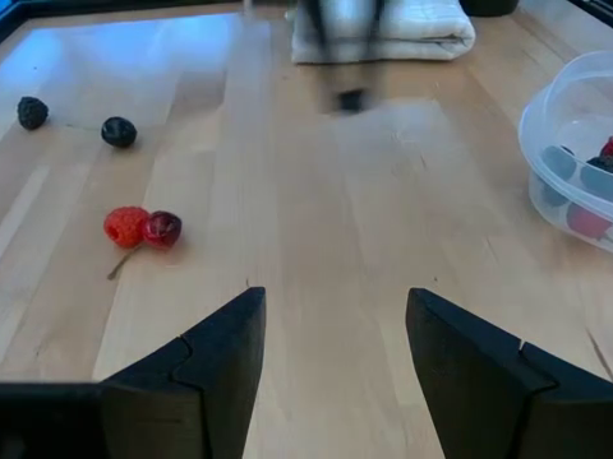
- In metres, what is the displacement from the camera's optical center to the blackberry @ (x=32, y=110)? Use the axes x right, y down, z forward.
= (-0.227, -0.105, 0.346)
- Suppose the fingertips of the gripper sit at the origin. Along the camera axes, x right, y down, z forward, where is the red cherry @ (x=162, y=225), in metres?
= (-0.090, -0.024, 0.130)
